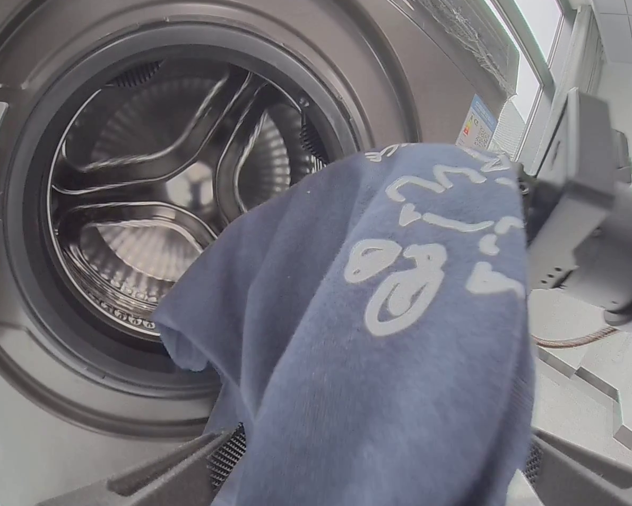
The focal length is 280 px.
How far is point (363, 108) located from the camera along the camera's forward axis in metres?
0.244

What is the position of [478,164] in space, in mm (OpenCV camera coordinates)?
(54, -32, 83)

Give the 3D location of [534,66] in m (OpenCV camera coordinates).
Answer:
(1.417, -1.375, 1.352)

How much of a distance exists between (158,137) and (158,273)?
229 millimetres

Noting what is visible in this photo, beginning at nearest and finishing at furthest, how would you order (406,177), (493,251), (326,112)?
(493,251)
(406,177)
(326,112)

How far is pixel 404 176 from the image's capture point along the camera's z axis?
89 mm

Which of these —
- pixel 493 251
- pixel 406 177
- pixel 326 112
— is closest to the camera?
pixel 493 251

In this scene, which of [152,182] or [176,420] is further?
[152,182]

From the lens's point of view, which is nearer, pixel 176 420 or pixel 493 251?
pixel 493 251

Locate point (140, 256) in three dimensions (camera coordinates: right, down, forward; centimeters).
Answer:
(-30.9, 0.0, 45.7)

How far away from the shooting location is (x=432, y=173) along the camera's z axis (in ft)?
0.282

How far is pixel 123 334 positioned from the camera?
26.7 cm

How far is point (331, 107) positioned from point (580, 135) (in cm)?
20.5

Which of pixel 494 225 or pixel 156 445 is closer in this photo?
pixel 494 225

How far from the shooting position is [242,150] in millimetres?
480

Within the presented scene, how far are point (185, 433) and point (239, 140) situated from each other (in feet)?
1.447

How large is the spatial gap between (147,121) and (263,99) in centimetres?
19.6

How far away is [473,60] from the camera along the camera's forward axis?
0.838ft

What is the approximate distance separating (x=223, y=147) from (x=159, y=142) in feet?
0.341

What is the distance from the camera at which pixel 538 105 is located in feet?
4.944

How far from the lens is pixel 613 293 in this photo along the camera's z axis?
0.232 feet

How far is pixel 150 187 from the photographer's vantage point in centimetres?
43.5

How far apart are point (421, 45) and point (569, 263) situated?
0.264m
